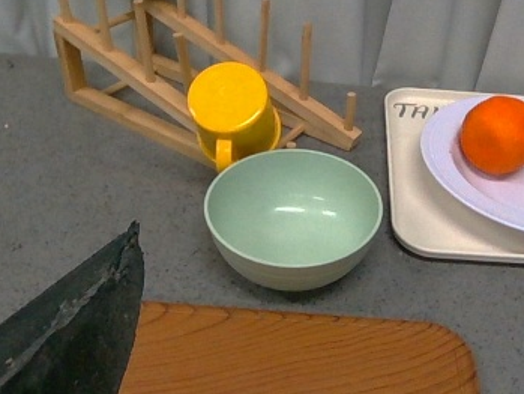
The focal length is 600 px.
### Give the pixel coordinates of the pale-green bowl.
(292, 215)

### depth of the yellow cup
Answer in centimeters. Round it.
50 cm

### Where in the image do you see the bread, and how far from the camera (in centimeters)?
not in this picture

